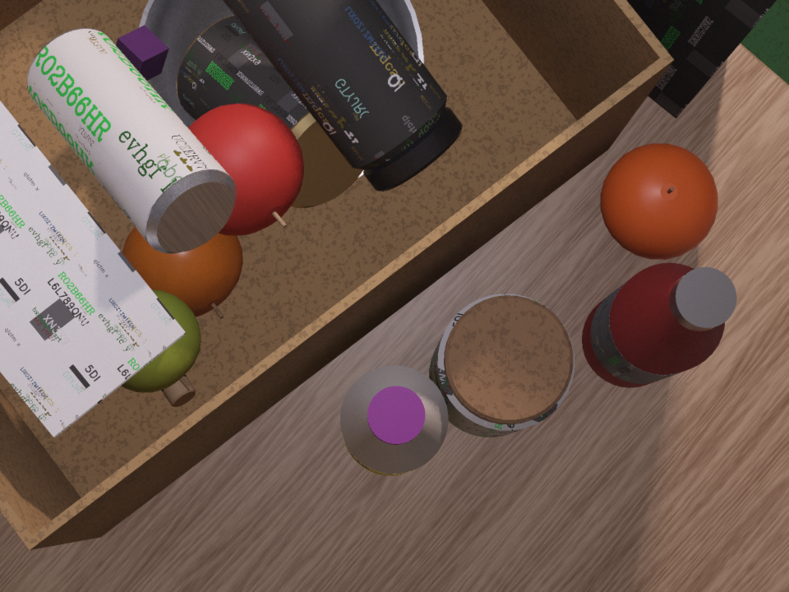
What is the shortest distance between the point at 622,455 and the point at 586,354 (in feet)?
0.218

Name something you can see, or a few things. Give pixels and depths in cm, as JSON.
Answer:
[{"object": "can", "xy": [131, 141], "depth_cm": 82.1}]

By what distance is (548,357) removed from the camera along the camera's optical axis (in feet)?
2.898

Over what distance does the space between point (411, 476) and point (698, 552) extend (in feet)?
0.603

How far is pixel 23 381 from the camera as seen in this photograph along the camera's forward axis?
2.687 feet

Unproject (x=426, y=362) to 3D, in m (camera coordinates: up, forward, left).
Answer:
(-0.041, 1.026, -0.020)

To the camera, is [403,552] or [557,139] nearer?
[557,139]

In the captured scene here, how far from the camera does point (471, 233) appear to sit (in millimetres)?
910

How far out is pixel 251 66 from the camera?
0.949m

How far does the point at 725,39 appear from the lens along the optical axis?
2.889ft

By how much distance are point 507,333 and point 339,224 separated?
0.188 meters

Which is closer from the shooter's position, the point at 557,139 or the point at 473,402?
the point at 557,139

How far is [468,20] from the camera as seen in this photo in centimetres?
105.0

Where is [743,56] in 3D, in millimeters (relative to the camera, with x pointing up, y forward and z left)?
(154, 1054, -224)

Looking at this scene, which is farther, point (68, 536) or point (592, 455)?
point (592, 455)

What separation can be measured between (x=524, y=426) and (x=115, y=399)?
27.2 cm

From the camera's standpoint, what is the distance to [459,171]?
3.405ft

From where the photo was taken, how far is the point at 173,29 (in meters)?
1.020
